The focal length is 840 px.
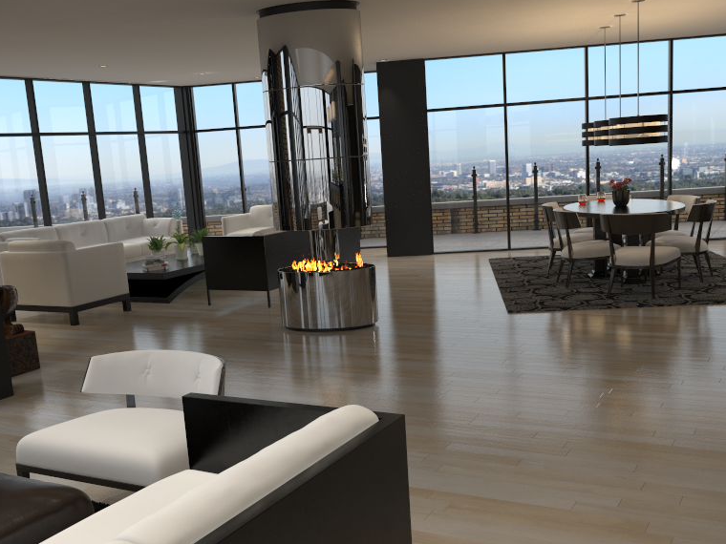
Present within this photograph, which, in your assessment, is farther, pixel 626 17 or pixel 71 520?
pixel 626 17

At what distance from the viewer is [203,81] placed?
42.6 ft

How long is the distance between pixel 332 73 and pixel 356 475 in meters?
5.27

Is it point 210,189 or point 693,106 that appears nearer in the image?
point 693,106

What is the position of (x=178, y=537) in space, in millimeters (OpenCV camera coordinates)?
(-373, 537, 1666)

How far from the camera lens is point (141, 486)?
10.4 ft

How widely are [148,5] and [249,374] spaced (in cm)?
297

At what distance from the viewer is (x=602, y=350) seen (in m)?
6.08

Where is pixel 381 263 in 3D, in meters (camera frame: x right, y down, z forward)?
(0.25, -0.11, 11.61)

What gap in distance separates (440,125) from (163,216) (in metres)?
4.52

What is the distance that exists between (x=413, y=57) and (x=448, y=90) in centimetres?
70

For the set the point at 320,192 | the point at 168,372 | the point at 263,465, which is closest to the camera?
the point at 263,465

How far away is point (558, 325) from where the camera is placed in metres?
7.00

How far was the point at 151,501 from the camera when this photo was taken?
252cm

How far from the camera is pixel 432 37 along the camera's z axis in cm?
973

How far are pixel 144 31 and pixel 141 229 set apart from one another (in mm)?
4752

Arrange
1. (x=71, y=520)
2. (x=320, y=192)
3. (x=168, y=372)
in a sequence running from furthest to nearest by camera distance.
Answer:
1. (x=320, y=192)
2. (x=168, y=372)
3. (x=71, y=520)

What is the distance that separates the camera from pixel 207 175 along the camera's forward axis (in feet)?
45.1

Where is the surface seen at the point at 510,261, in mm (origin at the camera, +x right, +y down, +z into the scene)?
(1898, -135, 10922)

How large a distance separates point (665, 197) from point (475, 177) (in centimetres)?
263

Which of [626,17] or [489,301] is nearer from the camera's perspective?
[489,301]

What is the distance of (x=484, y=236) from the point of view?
40.1 ft

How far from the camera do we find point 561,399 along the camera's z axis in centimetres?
499
